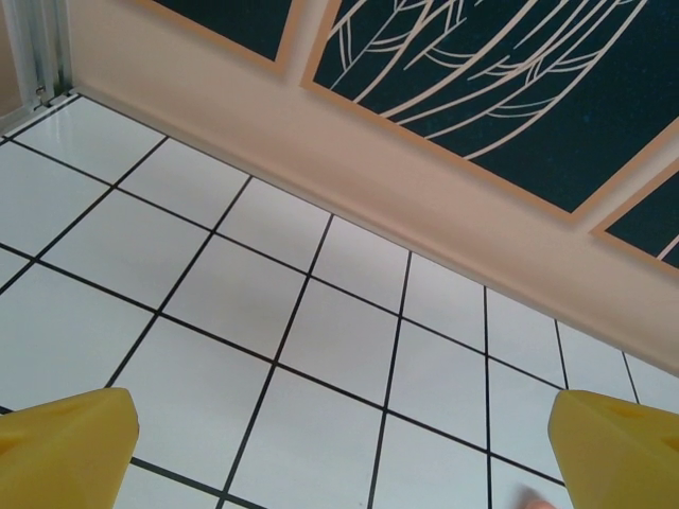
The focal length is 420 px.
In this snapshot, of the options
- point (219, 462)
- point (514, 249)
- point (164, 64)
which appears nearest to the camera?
point (219, 462)

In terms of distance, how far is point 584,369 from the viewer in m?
0.47

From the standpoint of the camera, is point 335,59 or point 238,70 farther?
point 238,70

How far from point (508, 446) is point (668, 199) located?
0.29m

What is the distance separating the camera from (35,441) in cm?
6.9

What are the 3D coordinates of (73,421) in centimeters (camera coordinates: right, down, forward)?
(-4.8, 3.0, 7.5)

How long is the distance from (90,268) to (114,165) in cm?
12.4

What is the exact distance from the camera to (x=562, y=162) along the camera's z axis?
0.41m

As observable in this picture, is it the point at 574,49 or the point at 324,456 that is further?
the point at 574,49

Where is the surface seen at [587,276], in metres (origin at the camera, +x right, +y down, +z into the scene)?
(0.298, 0.023, 0.497)

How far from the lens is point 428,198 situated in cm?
47.9

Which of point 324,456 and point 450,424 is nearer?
point 324,456

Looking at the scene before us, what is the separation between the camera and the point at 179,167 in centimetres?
43.5

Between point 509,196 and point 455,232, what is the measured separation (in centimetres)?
7.5

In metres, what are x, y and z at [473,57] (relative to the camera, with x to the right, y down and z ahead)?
(0.121, -0.177, 0.370)

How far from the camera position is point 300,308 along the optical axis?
381mm

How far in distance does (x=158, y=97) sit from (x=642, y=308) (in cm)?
62.8

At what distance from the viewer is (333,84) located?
417mm

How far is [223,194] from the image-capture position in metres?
0.43

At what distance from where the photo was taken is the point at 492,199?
1.511ft

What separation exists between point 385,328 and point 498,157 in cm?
20.8

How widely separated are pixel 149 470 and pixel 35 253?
187 millimetres

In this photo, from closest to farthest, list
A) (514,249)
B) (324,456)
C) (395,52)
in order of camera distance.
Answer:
(324,456), (395,52), (514,249)
